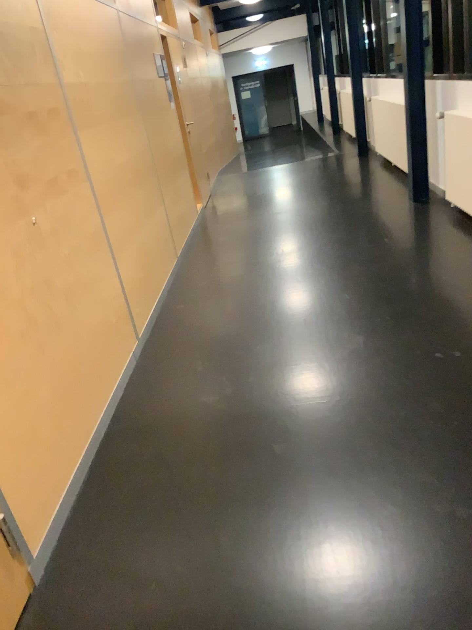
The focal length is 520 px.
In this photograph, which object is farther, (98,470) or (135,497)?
(98,470)

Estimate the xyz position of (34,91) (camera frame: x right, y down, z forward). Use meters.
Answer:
(-0.89, -0.96, 2.31)

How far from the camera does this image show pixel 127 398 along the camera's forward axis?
2.73 meters

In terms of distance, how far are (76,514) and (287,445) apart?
34.5 inches

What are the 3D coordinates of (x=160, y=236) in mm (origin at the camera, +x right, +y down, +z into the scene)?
(-601, -576, 4172)

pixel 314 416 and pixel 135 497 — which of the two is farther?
pixel 314 416

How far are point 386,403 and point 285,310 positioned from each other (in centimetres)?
121

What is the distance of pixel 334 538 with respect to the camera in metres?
1.68

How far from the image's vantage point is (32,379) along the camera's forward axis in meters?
1.89

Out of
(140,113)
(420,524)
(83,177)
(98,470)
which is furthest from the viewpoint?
(140,113)

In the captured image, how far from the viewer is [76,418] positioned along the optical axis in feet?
7.25

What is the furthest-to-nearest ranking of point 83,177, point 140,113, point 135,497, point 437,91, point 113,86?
point 437,91 > point 140,113 > point 113,86 > point 83,177 > point 135,497

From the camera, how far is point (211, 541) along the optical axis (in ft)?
5.82

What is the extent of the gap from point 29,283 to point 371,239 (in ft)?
9.99

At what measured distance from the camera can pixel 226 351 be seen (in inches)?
118

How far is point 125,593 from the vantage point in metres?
1.65

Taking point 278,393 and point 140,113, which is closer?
point 278,393

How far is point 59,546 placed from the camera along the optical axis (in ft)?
6.16

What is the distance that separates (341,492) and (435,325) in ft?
4.29

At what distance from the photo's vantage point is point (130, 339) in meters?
3.11

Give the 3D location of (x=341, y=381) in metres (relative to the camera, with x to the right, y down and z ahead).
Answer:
(0.51, 0.35, 2.50)

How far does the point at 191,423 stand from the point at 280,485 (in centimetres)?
61

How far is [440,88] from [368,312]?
8.27ft
